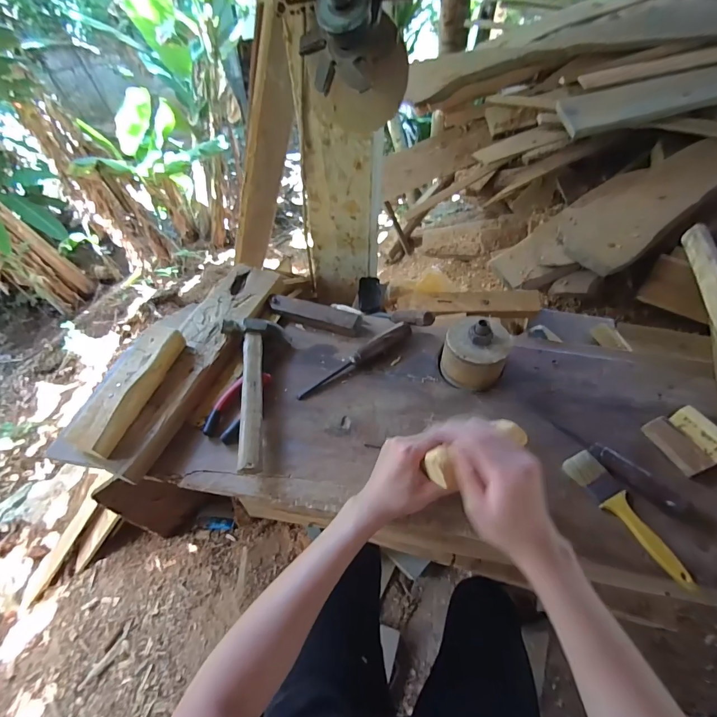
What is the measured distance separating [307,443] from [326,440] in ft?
0.10

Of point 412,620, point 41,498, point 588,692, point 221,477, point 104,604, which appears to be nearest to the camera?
point 588,692

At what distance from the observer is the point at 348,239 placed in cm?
85.4

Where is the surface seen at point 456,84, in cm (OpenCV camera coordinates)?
(53.9, -150.5, 200.8)

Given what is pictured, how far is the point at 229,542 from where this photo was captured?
46.69 inches

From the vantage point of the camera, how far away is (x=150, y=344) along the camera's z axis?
0.60 metres

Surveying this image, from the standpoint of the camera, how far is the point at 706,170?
5.399 feet

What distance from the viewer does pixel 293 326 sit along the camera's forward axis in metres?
0.72

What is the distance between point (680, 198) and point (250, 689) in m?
2.24

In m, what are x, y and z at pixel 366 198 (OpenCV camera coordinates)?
(0.017, -0.336, 0.768)

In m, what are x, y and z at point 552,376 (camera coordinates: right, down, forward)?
(0.325, 0.030, 0.614)

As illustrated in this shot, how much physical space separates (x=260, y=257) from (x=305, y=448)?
68.6 cm

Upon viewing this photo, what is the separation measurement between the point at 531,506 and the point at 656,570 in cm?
23.2

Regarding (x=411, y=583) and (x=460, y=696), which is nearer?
(x=460, y=696)

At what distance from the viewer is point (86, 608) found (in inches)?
46.54

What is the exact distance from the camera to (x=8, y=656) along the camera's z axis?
1226 millimetres

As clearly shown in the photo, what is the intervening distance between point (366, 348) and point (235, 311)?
260mm

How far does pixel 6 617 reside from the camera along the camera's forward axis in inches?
56.58

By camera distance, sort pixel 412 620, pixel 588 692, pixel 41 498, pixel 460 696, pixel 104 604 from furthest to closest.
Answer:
pixel 41 498
pixel 104 604
pixel 412 620
pixel 460 696
pixel 588 692

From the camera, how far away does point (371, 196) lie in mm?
778

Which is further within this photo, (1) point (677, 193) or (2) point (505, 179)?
(2) point (505, 179)

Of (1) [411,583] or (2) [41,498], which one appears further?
(2) [41,498]

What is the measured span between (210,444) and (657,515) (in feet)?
2.05
